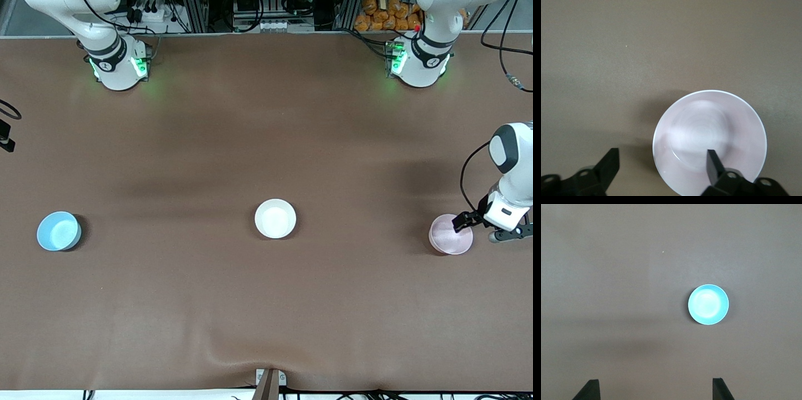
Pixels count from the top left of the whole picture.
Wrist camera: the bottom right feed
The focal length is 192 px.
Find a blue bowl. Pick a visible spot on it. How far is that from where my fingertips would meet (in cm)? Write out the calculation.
Where the fingertips would meet: pixel (656, 381), depth ≈ 16.4 cm
Blue bowl: pixel (708, 305), depth ≈ 60.8 cm
Ahead = object depth − fingertip depth = 60.8 − 16.4 = 44.4 cm
Right of the fingertips ≈ 13.6 cm
Down from the fingertips ≈ -8.2 cm
Straight-line distance = √(ahead² + right² + down²) = √(44.4² + 13.6² + (-8.2)²) = 47.2 cm
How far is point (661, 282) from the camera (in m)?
0.608
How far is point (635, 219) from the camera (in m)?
0.591
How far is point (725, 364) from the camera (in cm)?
62.9
